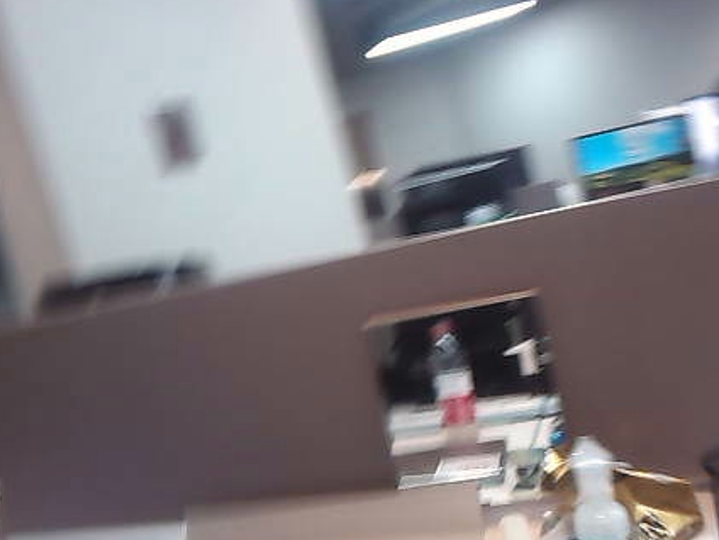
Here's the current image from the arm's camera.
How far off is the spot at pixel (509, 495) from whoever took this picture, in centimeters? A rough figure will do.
90 cm.

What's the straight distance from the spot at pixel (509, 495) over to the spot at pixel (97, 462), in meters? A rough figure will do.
0.53 m.

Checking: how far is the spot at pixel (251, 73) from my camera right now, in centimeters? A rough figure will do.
276 cm.

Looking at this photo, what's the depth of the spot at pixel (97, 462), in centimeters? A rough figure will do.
101 cm.

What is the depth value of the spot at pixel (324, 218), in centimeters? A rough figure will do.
278 cm.

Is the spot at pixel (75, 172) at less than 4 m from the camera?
Yep.

